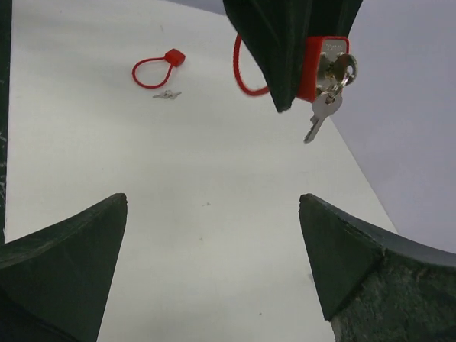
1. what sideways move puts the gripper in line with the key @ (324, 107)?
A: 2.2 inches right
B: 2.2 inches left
A
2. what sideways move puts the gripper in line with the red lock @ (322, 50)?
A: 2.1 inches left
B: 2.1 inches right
B
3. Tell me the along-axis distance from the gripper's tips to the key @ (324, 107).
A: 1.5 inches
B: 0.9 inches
A
